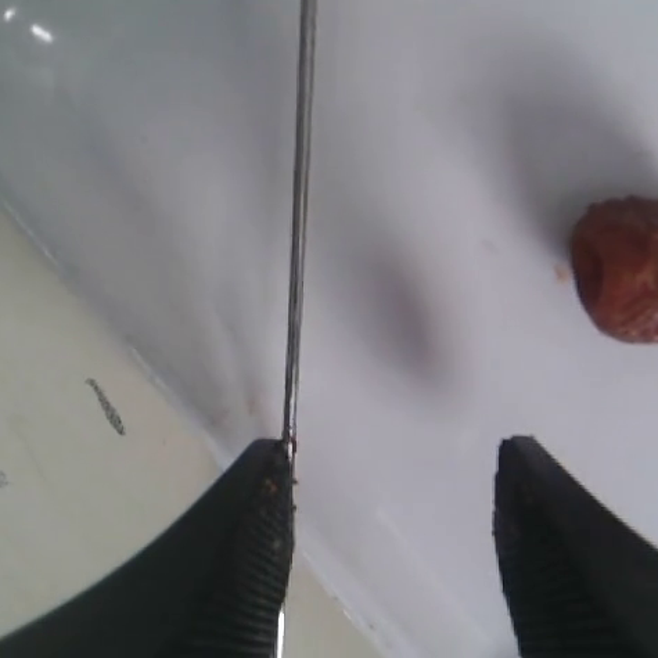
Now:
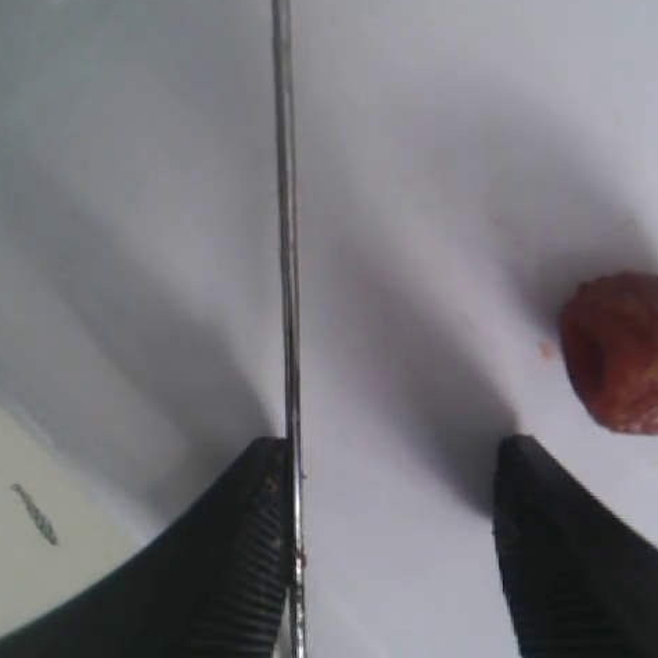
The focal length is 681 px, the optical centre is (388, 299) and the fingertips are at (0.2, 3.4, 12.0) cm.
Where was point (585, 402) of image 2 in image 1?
[589, 313]
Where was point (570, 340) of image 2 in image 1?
[579, 257]
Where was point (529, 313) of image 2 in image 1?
[545, 237]
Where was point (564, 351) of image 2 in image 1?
[574, 269]
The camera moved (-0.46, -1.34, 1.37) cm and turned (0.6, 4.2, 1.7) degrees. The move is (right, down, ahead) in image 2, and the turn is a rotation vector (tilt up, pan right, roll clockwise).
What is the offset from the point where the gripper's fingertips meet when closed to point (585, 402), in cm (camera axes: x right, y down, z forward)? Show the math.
Match in image 1: (589, 313)
Lens distortion: small
Corrected for the turn = (589, 313) rotated by (-0.6, -4.2, -1.7) degrees = (536, 315)
Disparity in y = 315 - 402 = -87 px
Pixels from centre = 315 - 299 = 16 px
Depth = (focal length × move down - pixels from centre × move ahead) / disparity = (681 × (-1.34) - 16 × 1.37) / (-87) = (-912.54 - 21.92) / (-87) = -934.46 / (-87) = 10.7 cm
Right of the camera = (x - centre x) × depth / focal length = (585 - 388) × 10.7 / 681 = 3.1 cm
Down from the camera = (y - centre y) × depth / focal length = (402 - 299) × 10.7 / 681 = 1.6 cm
Offset = (right, down, depth) - fingertips = (3.1, 1.6, 10.7) - (0.2, 3.4, 12.0) = (2.9, -1.8, -1.3) cm
Would closing now pinch that exact spot? no
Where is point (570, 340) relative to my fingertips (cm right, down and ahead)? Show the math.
Match in image 1: (579, 257)
Lens distortion: small
Corrected for the turn = (579, 257) rotated by (-0.6, -4.2, -1.7) degrees = (525, 260)
Disparity in y = 260 - 340 = -80 px
Pixels from centre = 260 - 299 = -39 px
Depth = (focal length × move down - pixels from centre × move ahead) / disparity = (681 × (-1.34) - (-39) × 1.37) / (-80) = (-912.54 - (-53.43)) / (-80) = -859.11 / (-80) = 10.7 cm
Right of the camera = (x - centre x) × depth / focal length = (570 - 388) × 10.7 / 681 = 2.9 cm
Down from the camera = (y - centre y) × depth / focal length = (340 - 299) × 10.7 / 681 = 0.6 cm
Offset = (right, down, depth) - fingertips = (2.9, 0.6, 10.7) - (0.2, 3.4, 12.0) = (2.7, -2.8, -1.3) cm
Would closing now pinch that exact spot? no
